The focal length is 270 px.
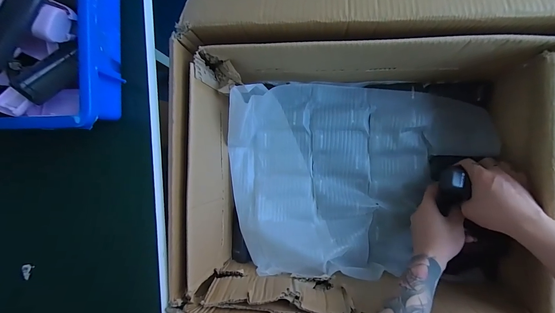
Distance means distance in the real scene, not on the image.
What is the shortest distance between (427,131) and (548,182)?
17.8 centimetres

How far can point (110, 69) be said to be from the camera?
357 millimetres

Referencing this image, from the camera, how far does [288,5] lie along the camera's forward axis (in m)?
0.37

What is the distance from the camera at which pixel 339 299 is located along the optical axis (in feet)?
1.34

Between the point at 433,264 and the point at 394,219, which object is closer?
the point at 433,264

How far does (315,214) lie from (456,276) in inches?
11.10

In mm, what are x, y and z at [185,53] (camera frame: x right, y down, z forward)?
(-143, -158, 411)

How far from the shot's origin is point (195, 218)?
0.41 meters

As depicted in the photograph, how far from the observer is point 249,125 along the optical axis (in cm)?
48.9

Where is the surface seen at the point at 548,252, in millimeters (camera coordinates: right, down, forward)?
(294, 103, 288)

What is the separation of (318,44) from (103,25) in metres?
0.29

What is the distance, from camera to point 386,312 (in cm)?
31.2

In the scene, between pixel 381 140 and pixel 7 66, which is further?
pixel 381 140

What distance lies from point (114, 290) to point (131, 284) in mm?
40

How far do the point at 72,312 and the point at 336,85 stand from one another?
54.7cm

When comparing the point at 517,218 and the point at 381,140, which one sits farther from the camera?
the point at 381,140

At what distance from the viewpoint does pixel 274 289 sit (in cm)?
41.2

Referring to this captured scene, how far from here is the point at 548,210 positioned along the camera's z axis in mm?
340

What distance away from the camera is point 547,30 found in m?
0.34

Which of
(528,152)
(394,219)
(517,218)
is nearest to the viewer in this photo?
(517,218)

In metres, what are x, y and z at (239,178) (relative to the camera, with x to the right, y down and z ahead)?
(-0.075, 0.044, 0.523)

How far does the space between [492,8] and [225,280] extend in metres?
0.55

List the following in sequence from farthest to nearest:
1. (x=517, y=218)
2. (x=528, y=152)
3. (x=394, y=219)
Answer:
(x=394, y=219) > (x=528, y=152) > (x=517, y=218)
